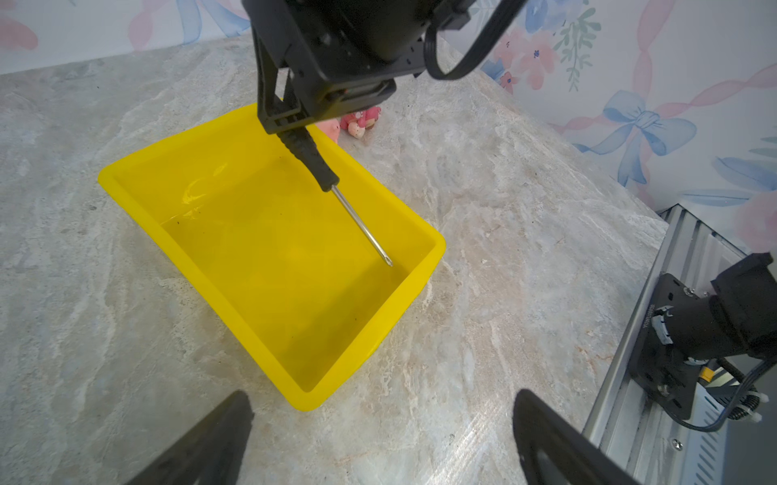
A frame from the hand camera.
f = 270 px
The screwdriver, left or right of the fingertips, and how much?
Left 5.7 cm
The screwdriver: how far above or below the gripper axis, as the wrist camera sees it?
Up 6.5 cm
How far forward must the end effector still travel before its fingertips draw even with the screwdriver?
14.2 cm
